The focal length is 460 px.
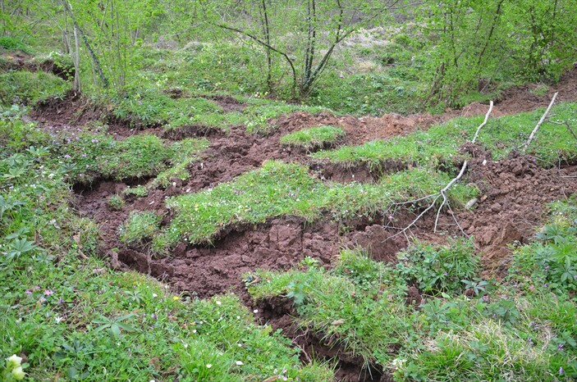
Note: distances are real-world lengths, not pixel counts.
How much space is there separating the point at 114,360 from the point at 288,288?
59.2 inches

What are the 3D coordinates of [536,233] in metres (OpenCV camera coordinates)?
(2.25, 0.38, 4.17)

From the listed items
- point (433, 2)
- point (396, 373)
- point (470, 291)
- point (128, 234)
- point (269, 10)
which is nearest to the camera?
point (396, 373)

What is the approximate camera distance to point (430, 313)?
3.48m

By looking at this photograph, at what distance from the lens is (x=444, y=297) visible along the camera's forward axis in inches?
153

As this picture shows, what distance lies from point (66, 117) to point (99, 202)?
339cm

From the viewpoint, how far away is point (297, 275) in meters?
3.98

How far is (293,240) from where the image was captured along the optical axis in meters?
4.72

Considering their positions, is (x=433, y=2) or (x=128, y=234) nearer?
(x=128, y=234)

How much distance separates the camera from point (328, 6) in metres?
8.84

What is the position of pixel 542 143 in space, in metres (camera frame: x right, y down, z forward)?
(3.34, -0.63, 6.04)

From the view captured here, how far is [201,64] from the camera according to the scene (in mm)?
11602

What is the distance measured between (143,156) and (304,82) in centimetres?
455

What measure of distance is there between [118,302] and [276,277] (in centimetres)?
136

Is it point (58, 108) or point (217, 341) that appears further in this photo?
point (58, 108)

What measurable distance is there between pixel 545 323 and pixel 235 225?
300 centimetres

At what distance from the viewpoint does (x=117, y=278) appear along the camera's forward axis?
373 centimetres

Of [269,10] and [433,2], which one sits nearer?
[433,2]

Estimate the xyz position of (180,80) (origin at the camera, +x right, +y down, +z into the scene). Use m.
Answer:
(-2.57, -2.64, 11.02)

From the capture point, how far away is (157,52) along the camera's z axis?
13.9m

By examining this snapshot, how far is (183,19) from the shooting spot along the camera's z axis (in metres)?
9.30

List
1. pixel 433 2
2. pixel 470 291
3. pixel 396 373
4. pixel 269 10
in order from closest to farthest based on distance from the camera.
pixel 396 373 < pixel 470 291 < pixel 433 2 < pixel 269 10

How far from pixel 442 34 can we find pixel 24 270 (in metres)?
7.34
